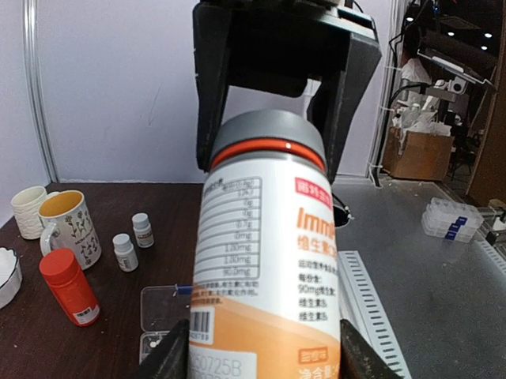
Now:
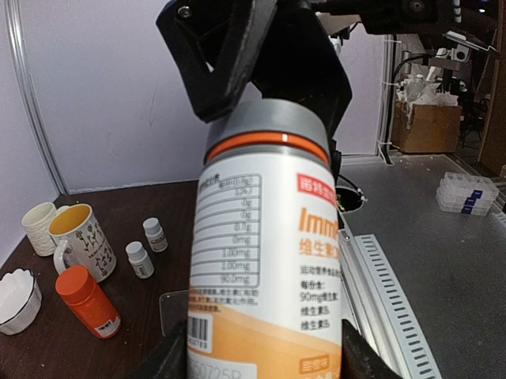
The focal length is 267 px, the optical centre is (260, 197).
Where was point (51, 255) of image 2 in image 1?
[37, 238]
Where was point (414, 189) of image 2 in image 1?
[400, 212]
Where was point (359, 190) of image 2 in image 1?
[346, 208]
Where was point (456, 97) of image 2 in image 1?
[449, 127]
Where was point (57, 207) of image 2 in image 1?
[48, 192]
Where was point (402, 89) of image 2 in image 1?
[397, 116]
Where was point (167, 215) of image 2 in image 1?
[156, 213]
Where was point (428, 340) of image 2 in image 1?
[404, 355]
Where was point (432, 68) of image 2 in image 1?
[429, 98]
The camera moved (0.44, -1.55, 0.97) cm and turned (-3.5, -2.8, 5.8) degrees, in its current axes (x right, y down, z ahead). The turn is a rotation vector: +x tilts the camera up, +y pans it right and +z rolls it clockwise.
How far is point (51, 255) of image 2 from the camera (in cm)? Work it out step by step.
Same point in image 1: (37, 238)
Lens distortion: too large to triangulate
Depth by eye ≈ 45.4 cm
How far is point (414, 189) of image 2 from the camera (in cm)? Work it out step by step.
Same point in image 1: (400, 212)
Lens distortion: too large to triangulate
Depth by eye ≈ 56.5 cm
